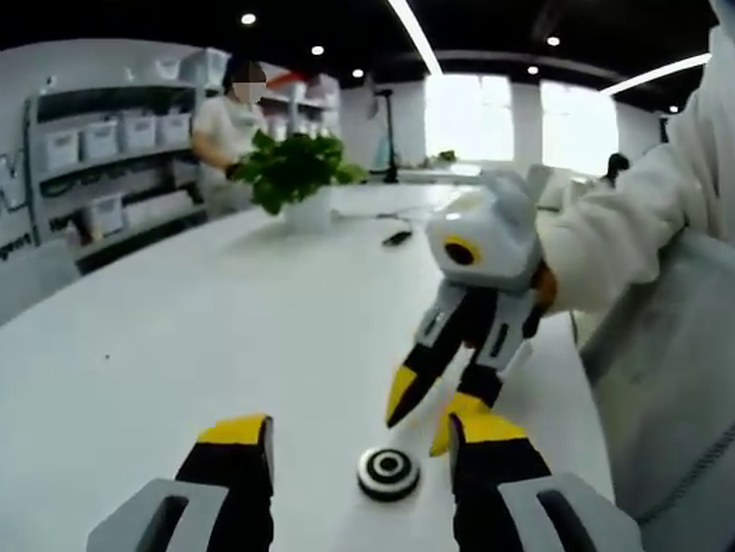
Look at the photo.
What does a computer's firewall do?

Filters network traffic to block unwanted connections.

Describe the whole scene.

A bright room with a dark ceiling holds a long white table with a leafy green plant on it. Two grippers with yellow-tipped fingers are near a small round black-and-white object, one of them held by someone in pale sleeves. Another person stands by shelves of white bins in the background.

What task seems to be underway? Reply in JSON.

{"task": "picking up or placing a small round striped object on a table with hand-held grippers"}

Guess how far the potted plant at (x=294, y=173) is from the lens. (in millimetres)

719 mm

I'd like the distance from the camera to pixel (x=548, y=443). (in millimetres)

185 mm

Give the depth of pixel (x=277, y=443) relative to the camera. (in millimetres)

208 mm

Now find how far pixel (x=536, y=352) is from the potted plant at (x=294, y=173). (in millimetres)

669 mm

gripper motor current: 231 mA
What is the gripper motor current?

231 mA

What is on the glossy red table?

The table is white, not red; it holds a plant, among other things.

